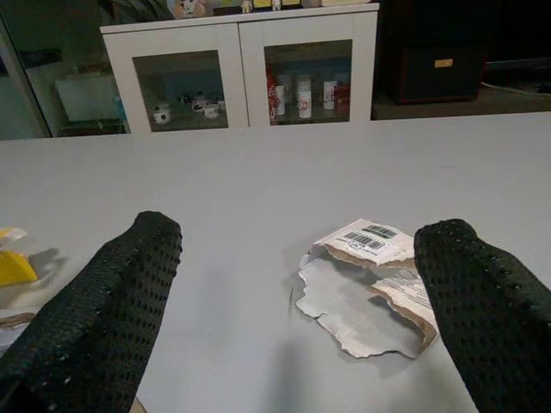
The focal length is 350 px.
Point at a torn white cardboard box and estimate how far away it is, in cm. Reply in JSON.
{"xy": [360, 264], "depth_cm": 24.7}
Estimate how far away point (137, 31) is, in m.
0.912
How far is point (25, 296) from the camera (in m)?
0.285
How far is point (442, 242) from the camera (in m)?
0.088
